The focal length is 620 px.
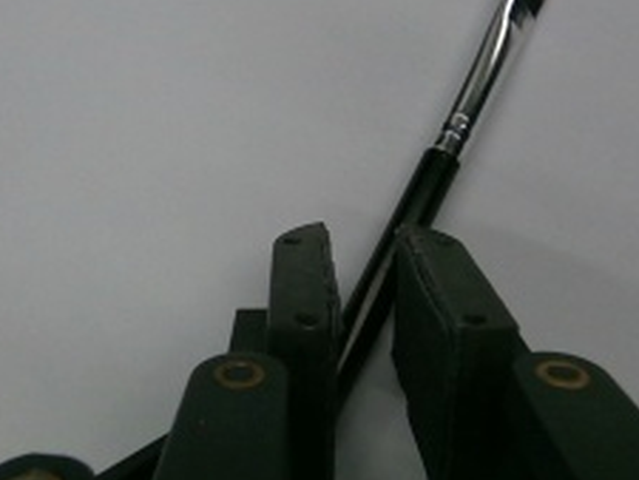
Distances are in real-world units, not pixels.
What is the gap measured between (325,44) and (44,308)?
0.08 m

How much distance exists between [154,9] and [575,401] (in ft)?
0.39

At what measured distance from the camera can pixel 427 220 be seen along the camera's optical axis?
0.12 metres

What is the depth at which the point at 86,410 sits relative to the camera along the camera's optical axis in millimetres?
109

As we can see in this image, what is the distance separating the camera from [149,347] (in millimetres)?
113

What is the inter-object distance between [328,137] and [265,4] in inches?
1.42

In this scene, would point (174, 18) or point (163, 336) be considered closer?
point (163, 336)

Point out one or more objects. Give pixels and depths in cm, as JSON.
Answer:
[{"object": "brush", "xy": [447, 146], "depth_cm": 12.4}]

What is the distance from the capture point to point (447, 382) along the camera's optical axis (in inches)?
2.90

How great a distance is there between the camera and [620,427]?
0.203 ft

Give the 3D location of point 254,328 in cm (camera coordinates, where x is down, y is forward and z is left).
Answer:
(1.2, 8.7, 0.9)

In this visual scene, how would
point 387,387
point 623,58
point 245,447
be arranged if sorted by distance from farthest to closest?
point 623,58 > point 387,387 > point 245,447

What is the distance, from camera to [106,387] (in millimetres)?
111

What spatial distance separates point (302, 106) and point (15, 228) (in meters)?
0.06

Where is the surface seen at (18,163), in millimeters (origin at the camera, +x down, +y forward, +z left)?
(-16, 125, 62)

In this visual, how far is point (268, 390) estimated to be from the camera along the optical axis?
0.07m

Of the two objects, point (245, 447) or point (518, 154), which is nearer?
point (245, 447)

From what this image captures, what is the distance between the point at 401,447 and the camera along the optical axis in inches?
4.21
